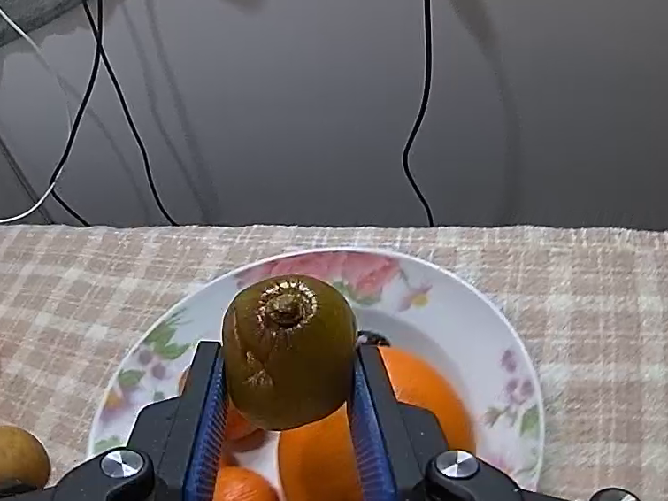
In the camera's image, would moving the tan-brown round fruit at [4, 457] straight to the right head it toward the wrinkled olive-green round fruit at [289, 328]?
yes
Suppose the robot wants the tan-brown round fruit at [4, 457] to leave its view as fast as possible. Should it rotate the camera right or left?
right
